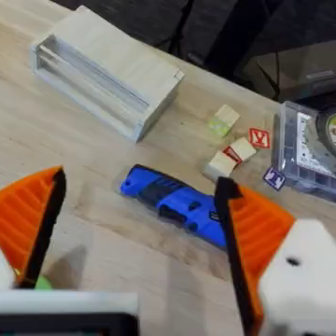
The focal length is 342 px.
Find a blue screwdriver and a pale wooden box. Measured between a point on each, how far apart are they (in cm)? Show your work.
Blue screwdriver: pixel (175, 204), depth ≈ 40.5 cm
Pale wooden box: pixel (105, 69), depth ≈ 45.3 cm
Offset in the image plane ≈ 19.4 cm
Depth offset = 45.3 − 40.5 = 4.8 cm
Total distance = √(offset in the image plane² + depth offset²) = √(19.4² + 4.8²) = 20.0 cm
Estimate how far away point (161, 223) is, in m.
0.430
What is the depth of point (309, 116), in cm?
51.6
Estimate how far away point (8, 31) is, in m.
0.515
